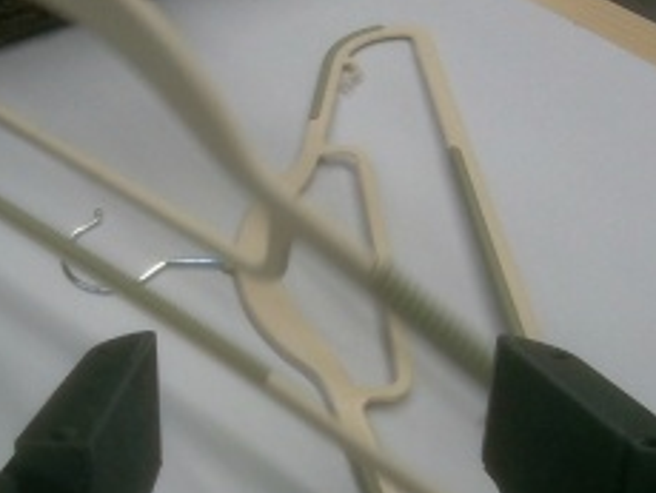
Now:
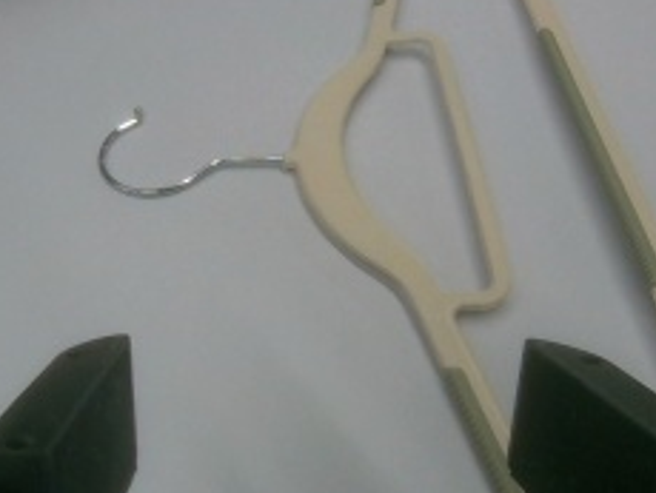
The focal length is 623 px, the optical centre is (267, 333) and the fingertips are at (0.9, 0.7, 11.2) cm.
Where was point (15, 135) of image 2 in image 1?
out of view
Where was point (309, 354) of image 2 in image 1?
[239, 442]
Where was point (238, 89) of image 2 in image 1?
[187, 194]
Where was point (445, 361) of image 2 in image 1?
[354, 449]
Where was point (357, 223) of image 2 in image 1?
[286, 322]
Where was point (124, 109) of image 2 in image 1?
[85, 211]
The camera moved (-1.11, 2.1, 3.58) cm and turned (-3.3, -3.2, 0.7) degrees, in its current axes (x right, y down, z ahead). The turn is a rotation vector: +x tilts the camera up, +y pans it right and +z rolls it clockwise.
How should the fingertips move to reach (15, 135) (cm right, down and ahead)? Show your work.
In image 1: out of view, so can't triangulate
Depth ≈ 26.8 cm
Right of the camera = (x − centre x) × depth / focal length = (15 − 267) × 26.8 / 623 = -10.8 cm
Down from the camera = (y − centre y) × depth / focal length = (135 − 333) × 26.8 / 623 = -8.5 cm
Offset = (right, down, depth) − fingertips = (-10.8, -8.5, 26.8) − (0.9, 0.7, 11.2) = (-11.7, -9.2, 15.6) cm
Would the fingertips close on that exact spot? no
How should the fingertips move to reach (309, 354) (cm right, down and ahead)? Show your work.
In image 1: (239, 442)
Lens distortion: small
Without the rotation = (239, 442) rotated by (3.3, 3.2, -0.7) degrees = (275, 405)
Shift in y = 405 − 354 = 51 px
Pixels from centre = 405 − 333 = 72 px
Depth = (focal length × move down − pixels from centre × move ahead) / shift = (623 × 2.1 − 72 × 3.58) / 51 = (1308.3 − 257.76) / 51 = 1050.54 / 51 = 20.6 cm
Right of the camera = (x − centre x) × depth / focal length = (309 − 267) × 20.6 / 623 = 1.4 cm
Down from the camera = (y − centre y) × depth / focal length = (354 − 333) × 20.6 / 623 = 0.7 cm
Offset = (right, down, depth) − fingertips = (1.4, 0.7, 20.6) − (0.9, 0.7, 11.2) = (0.5, 0.0, 9.4) cm
Would the fingertips close on that exact spot? no
